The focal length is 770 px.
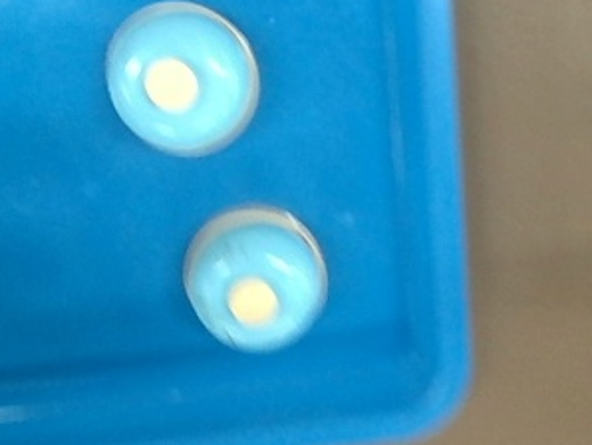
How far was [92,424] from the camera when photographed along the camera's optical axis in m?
0.386

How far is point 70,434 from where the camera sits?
38.4 centimetres

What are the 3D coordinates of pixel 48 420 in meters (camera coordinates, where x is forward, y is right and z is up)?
(0.391, -0.118, -0.096)

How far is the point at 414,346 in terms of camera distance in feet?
1.240

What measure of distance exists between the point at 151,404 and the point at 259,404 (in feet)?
0.173

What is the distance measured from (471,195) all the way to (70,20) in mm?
200

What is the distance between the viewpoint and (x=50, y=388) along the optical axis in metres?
0.394

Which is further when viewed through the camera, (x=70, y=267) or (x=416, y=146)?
(x=70, y=267)

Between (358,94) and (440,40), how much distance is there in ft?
0.167

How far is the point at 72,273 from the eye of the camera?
38.1cm

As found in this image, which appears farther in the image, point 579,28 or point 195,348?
point 195,348

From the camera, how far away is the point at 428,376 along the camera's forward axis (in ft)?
1.205

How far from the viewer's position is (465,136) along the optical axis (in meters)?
0.362

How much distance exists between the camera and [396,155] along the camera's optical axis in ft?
1.187

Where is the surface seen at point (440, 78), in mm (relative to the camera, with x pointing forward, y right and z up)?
(325, 62, 62)

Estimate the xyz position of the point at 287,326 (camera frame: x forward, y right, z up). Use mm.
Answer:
(347, -3, -46)

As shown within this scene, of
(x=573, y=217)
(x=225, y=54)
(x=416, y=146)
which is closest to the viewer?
(x=225, y=54)

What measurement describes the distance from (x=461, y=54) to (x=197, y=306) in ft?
0.549

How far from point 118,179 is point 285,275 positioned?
0.093 m

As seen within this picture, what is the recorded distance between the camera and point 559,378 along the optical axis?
1.297 feet

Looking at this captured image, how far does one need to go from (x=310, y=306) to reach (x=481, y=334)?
0.099 metres

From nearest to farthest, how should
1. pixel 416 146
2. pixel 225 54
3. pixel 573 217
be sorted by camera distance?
pixel 225 54 < pixel 416 146 < pixel 573 217

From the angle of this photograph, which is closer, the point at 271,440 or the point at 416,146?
the point at 416,146
